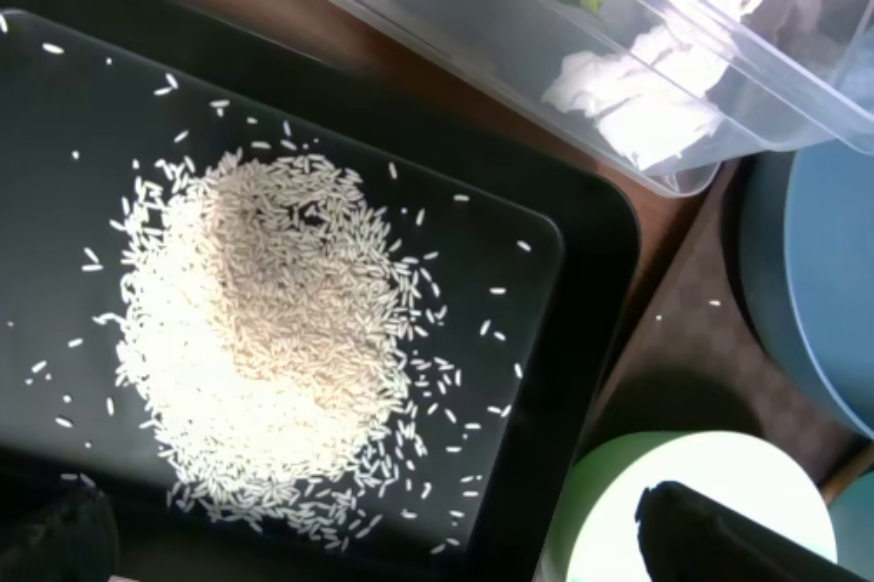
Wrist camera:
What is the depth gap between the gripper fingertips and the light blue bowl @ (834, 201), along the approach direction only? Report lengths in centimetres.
About 20.1 cm

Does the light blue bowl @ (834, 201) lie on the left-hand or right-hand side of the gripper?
Right

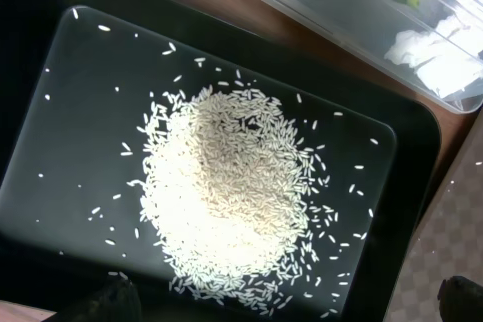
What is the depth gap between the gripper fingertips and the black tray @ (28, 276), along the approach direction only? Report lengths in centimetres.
About 8.2 cm

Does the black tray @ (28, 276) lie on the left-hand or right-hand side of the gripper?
Left

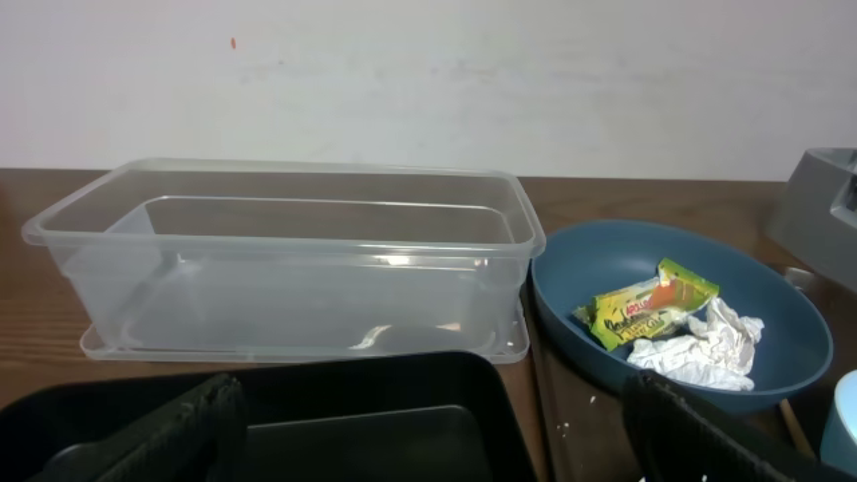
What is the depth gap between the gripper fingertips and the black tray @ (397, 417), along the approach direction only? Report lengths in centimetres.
About 12.9 cm

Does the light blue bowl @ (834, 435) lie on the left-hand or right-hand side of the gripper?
Right

